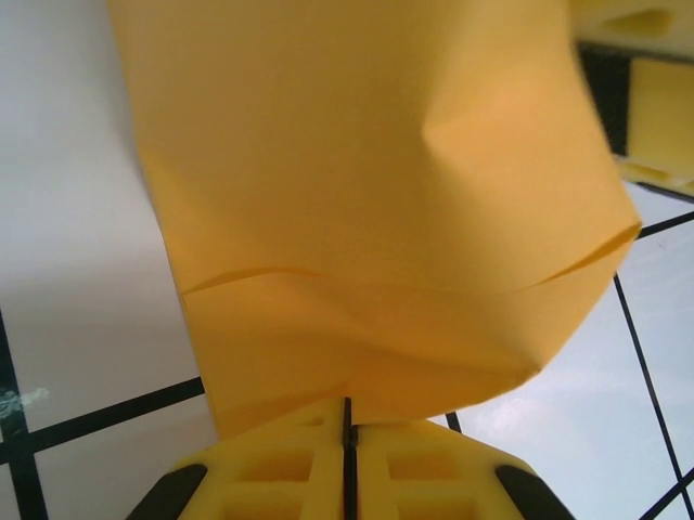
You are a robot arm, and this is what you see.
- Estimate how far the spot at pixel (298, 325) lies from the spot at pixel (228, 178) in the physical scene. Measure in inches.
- Looks like 1.6 in.
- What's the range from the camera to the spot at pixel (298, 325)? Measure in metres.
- Close to 0.107 m.
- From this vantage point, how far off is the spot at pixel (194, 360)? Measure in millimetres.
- 99 mm from the camera.
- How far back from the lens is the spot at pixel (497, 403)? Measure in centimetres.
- 13.6 cm.
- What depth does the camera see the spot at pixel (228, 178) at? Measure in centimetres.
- 10.1 cm from the camera.
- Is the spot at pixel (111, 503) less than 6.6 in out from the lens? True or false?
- True
